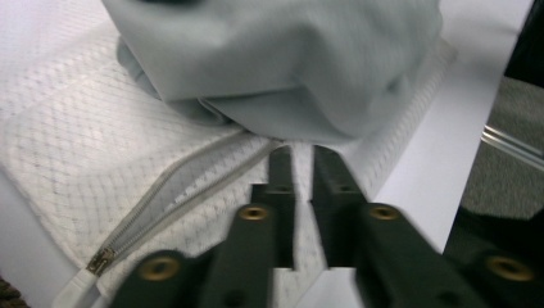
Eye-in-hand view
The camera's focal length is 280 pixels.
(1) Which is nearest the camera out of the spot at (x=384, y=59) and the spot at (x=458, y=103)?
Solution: the spot at (x=384, y=59)
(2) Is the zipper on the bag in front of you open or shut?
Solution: Open
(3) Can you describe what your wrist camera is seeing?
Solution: A white mesh bag with a zipper lies on a white surface with crumpled grey fabric on top of it, and my dark gripper fingers reach in from below.
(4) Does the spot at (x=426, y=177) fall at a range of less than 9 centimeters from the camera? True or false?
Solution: false
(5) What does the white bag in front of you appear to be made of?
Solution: It appears to be made of a fine white mesh fabric.
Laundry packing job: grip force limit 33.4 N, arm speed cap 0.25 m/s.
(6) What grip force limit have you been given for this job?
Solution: My grip force limit for this job is 33.4 N.
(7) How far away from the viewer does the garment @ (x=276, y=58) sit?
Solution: about 12.8 centimeters
